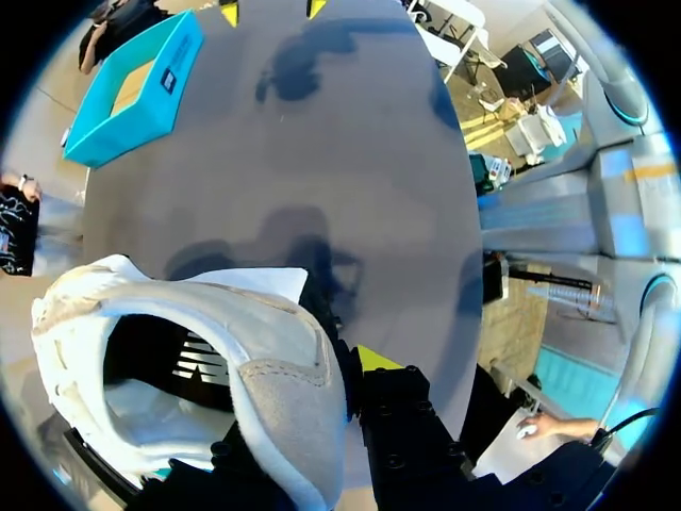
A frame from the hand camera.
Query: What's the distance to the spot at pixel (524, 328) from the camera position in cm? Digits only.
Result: 140.0
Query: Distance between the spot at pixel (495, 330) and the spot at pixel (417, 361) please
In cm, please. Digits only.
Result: 141.3
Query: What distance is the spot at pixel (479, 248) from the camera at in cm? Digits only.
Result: 41.9
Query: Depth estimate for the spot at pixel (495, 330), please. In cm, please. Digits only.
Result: 133.5
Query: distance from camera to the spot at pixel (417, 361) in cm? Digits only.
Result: 41.0
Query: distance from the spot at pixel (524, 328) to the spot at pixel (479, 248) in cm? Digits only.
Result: 175.3
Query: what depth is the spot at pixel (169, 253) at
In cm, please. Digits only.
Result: 33.4
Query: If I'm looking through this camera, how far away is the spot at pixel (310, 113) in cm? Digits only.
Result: 36.0
